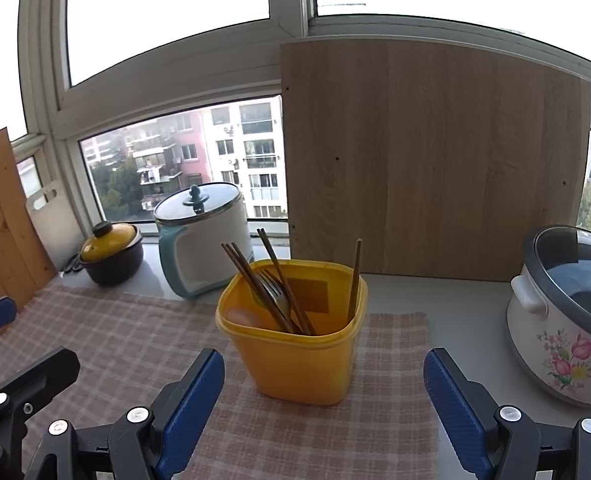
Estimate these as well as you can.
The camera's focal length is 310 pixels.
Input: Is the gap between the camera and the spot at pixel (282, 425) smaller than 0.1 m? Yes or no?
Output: No.
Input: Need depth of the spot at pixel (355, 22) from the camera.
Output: Roughly 0.442 m.
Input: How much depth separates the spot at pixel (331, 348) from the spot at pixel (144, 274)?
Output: Roughly 0.366 m.
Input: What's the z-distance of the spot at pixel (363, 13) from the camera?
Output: Roughly 0.446 m.
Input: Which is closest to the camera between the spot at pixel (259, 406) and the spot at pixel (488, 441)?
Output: The spot at pixel (488, 441).
